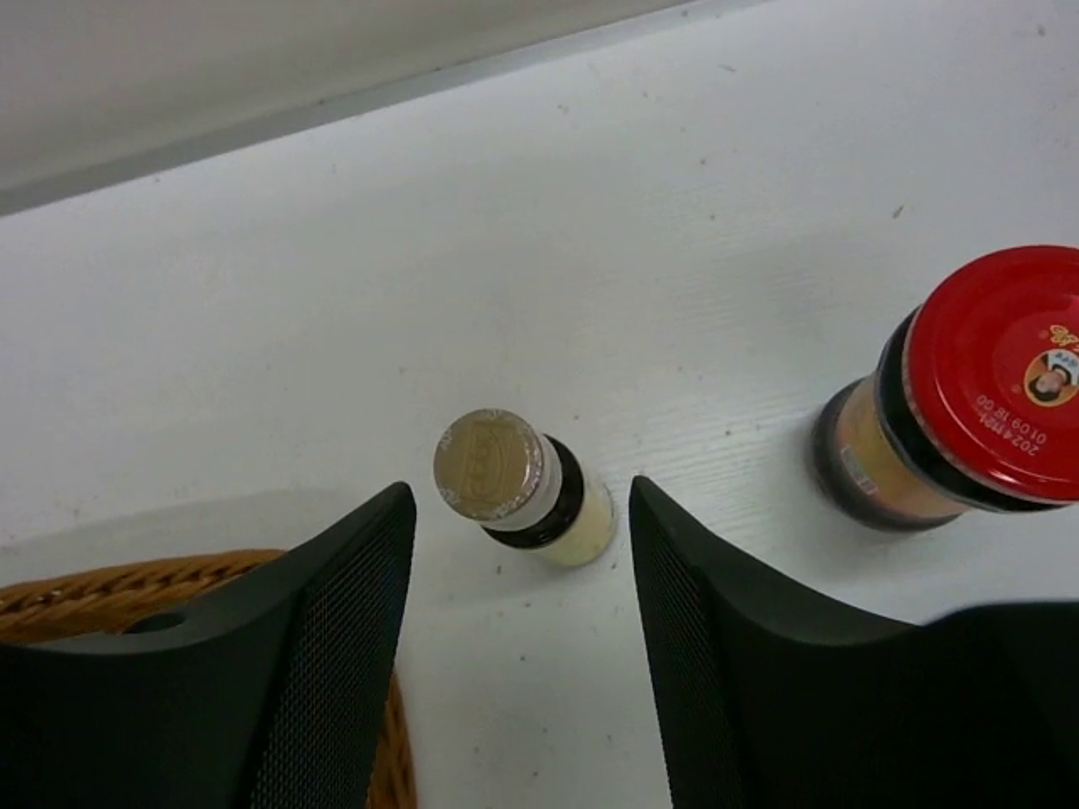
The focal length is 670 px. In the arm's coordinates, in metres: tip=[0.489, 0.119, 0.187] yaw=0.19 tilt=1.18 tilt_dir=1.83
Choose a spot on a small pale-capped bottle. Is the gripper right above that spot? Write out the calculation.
Small pale-capped bottle: at (508, 481)
Where the gripper would land: (541, 512)
Error right in the picture ≈ -0.005 m
Error up in the picture ≈ 0.006 m
Picture right, in the arm's axes = (cos(yaw), sin(yaw)) = (cos(0.19), sin(0.19)) = (0.982, 0.189)
Picture up, in the arm's axes = (-sin(yaw), cos(yaw)) = (-0.189, 0.982)
Move = error right · picture right + error up · picture up = -0.005 · (0.982, 0.189) + 0.006 · (-0.189, 0.982) = (-0.006, 0.005) m
Target = tip + move = (0.489, 0.119) + (-0.006, 0.005) = (0.483, 0.124) m
Distance to move = √((-0.006)² + 0.005²) = 0.008 m
Lined up (within 0.02 m)? 0.008 < 0.02, so yes
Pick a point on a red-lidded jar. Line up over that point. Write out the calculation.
Red-lidded jar: at (970, 396)
Where the gripper would land: (541, 512)
Error right in the picture ≈ 0.107 m
Error up in the picture ≈ 0.024 m
Picture right, in the arm's axes = (cos(yaw), sin(yaw)) = (cos(0.19), sin(0.19)) = (0.982, 0.189)
Picture up, in the arm's axes = (-sin(yaw), cos(yaw)) = (-0.189, 0.982)
Move = error right · picture right + error up · picture up = 0.107 · (0.982, 0.189) + 0.024 · (-0.189, 0.982) = (0.101, 0.044) m
Target = tip + move = (0.489, 0.119) + (0.101, 0.044) = (0.590, 0.163) m
Distance to move = √(0.101² + 0.044²) = 0.110 m
Lined up already (within 0.02 m)? 0.110 ≥ 0.02, so no
